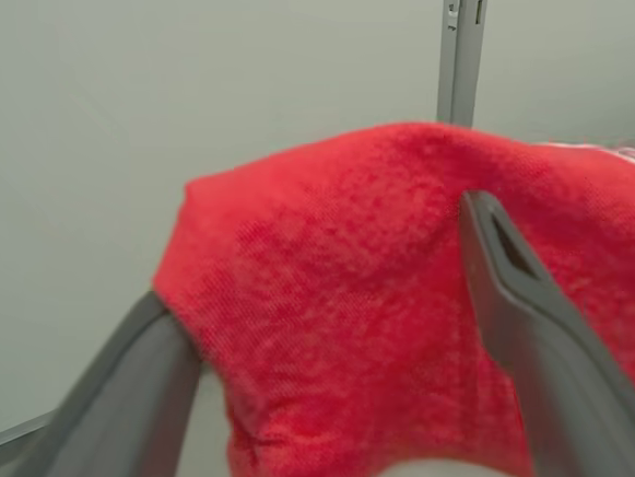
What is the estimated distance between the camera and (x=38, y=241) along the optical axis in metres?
0.591

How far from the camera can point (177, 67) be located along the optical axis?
0.561 metres

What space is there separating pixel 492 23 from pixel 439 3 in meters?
0.110

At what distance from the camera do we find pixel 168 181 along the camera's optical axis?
2.055 feet

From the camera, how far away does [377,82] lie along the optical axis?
0.700 metres

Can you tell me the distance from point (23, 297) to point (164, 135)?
0.794 feet

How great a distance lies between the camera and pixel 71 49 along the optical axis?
0.502 m

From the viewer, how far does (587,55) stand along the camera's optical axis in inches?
34.67

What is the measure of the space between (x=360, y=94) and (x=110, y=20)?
1.059 feet

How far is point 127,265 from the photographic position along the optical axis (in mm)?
662

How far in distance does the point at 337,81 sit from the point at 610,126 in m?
0.671

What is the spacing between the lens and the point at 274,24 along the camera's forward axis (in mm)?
588

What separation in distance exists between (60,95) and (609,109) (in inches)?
37.80

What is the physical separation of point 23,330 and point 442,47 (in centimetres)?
64.4

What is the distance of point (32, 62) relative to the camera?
19.40 inches

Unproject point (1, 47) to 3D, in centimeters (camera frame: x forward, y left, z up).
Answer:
(47.4, 28.6, 17.3)

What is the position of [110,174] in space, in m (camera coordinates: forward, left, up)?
(0.590, 0.225, 0.072)

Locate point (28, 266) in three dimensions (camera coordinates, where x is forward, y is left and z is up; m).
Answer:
(0.601, 0.315, -0.029)
